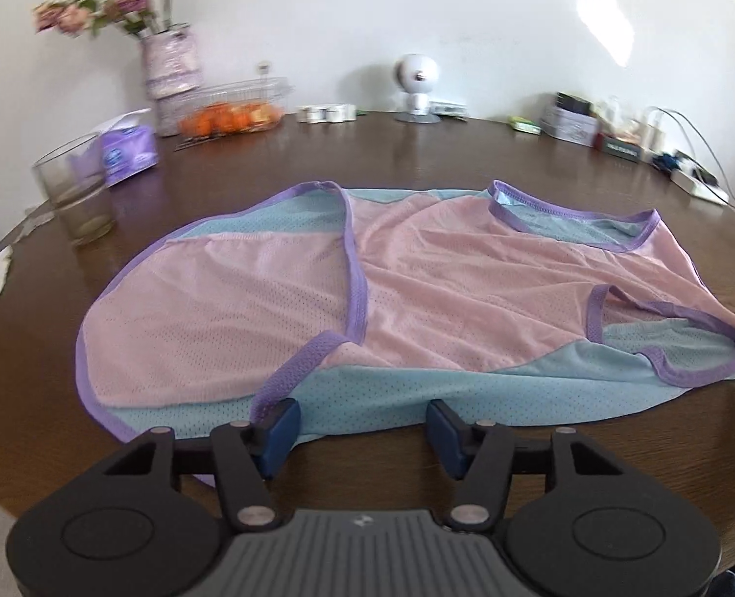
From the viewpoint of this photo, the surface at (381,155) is 46.3 centimetres away.
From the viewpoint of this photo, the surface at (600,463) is 7.1 centimetres away.
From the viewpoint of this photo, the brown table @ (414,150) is 48.8 centimetres away.
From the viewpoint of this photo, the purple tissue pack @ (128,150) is 43.7 centimetres away.
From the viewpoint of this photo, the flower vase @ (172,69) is 56.8 centimetres away.
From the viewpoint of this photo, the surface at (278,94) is 64.7 centimetres away.
